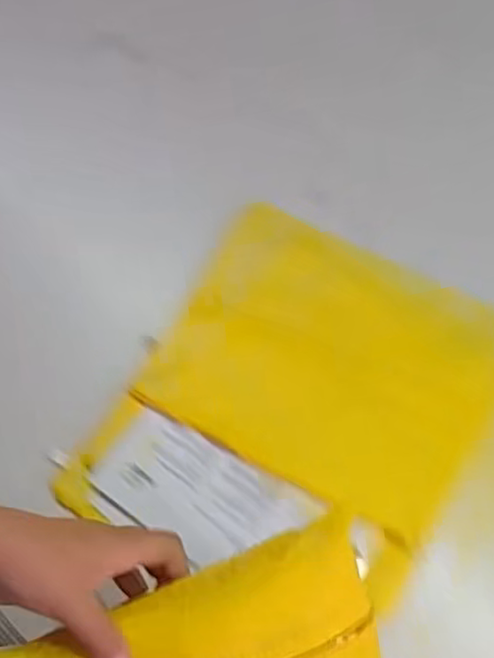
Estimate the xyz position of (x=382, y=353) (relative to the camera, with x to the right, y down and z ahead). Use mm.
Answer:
(114, 25, 607)

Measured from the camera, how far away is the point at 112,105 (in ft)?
2.704

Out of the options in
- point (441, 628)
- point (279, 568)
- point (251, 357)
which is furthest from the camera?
point (251, 357)

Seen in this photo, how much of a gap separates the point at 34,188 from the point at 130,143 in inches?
5.25

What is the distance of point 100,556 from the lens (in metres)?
0.367

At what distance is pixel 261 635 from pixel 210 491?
7.14 inches

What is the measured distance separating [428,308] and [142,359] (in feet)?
0.829

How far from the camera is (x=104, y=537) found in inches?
14.93

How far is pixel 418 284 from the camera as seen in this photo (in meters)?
0.637

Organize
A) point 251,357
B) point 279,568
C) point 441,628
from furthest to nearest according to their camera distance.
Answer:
point 251,357
point 441,628
point 279,568

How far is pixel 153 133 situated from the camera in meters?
0.884

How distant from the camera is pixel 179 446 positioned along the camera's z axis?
540mm

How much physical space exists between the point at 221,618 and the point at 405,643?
241mm

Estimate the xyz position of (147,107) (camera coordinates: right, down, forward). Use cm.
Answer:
(-12.3, -25.7, 84.3)

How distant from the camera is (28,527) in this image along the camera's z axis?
1.180 feet

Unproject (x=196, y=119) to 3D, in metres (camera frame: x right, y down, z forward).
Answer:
(-0.067, -0.252, 0.880)

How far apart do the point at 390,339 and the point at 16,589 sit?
0.386 metres

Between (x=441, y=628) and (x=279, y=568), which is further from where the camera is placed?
(x=441, y=628)

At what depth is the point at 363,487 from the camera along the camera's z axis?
0.572 metres

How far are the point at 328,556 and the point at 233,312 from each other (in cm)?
29.3

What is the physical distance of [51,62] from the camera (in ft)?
2.530

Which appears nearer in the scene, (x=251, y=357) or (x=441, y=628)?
(x=441, y=628)
